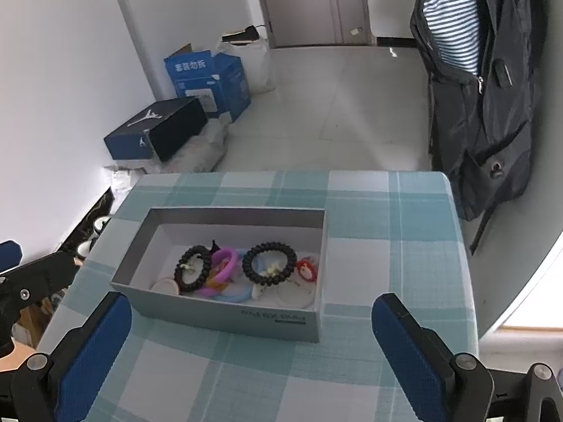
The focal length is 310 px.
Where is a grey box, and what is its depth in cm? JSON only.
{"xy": [168, 232], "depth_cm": 33.6}
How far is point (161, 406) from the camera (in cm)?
22.1
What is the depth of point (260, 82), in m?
1.591
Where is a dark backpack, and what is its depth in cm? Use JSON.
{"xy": [480, 25], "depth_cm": 29.0}
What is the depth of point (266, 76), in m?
1.590
